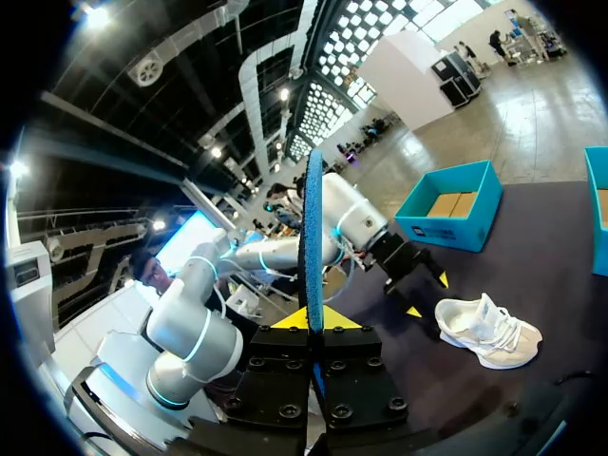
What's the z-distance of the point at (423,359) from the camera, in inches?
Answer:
Around 15.3 inches.
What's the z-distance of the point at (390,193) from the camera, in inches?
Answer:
Around 138.9 inches.
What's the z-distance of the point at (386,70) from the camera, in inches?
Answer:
Around 153.3 inches.
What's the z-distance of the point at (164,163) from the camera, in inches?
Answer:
Around 179.6 inches.
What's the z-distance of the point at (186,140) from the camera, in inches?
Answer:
Around 181.4 inches.
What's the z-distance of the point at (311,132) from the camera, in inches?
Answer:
Around 289.2 inches.
